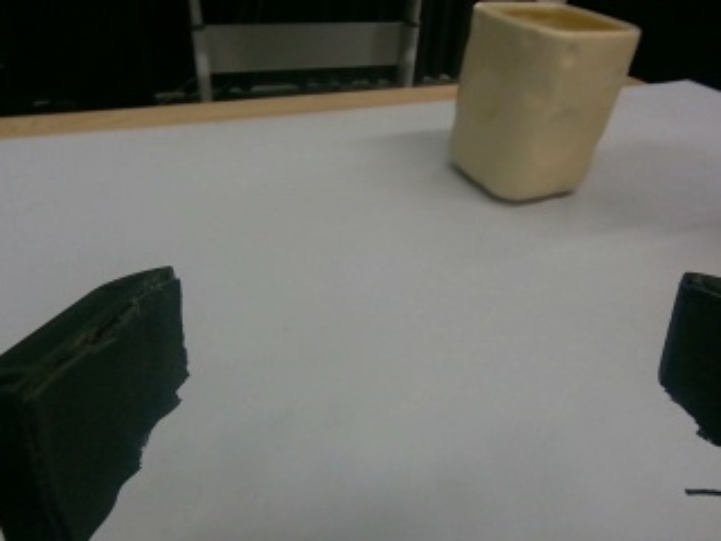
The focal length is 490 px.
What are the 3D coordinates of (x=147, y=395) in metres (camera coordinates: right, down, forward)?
(-0.034, 0.020, 0.078)

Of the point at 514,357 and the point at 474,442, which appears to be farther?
the point at 514,357

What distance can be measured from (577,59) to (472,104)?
7.3 cm

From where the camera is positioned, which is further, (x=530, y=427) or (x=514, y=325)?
(x=514, y=325)

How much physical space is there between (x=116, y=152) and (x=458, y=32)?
2.259m

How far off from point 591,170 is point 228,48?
60.32 inches

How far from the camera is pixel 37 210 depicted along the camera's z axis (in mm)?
289

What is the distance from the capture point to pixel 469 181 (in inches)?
14.03

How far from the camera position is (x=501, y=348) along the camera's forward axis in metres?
0.228

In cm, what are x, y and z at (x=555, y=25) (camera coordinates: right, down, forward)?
(13.7, -17.2, 33.9)

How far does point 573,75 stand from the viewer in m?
0.278

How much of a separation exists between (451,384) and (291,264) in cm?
10.8

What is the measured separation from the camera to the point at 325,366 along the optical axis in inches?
8.37

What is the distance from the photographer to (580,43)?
267 mm

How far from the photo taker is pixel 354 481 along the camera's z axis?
173mm

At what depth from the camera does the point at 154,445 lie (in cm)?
17.9

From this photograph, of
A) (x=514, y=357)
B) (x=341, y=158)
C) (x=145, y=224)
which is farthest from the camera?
(x=341, y=158)

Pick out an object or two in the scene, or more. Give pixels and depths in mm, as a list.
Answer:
- cup [541,95]: 282 mm
